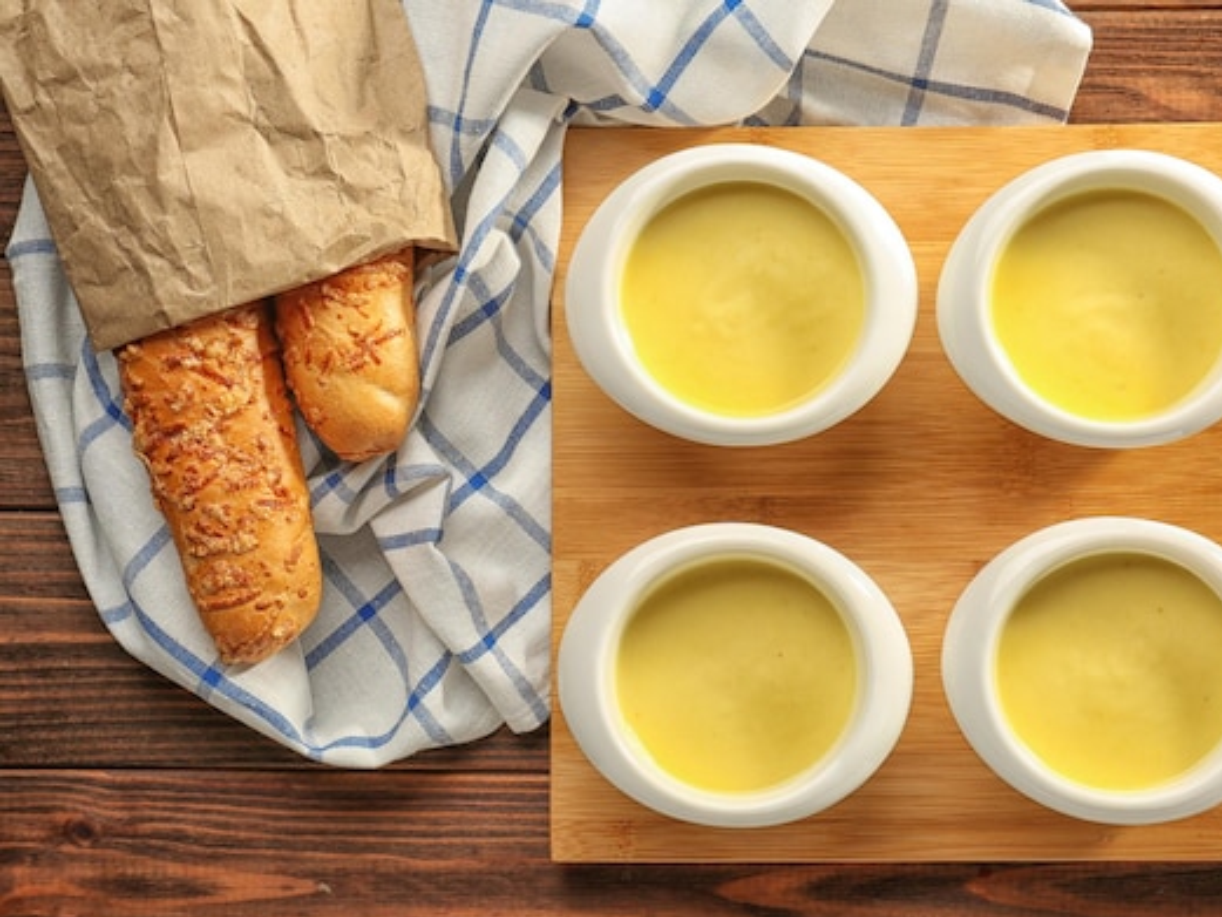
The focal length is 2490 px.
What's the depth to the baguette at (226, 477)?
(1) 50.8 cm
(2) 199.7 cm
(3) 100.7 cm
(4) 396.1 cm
3
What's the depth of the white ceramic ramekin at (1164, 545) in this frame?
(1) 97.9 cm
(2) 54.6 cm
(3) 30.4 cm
1
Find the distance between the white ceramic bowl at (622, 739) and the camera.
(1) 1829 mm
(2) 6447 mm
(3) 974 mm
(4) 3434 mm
3
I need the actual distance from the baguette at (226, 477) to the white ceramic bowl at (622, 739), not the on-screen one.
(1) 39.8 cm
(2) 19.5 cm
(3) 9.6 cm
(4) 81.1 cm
2
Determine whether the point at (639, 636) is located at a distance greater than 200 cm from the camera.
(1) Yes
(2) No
2
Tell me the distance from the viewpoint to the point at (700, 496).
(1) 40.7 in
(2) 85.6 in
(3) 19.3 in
1
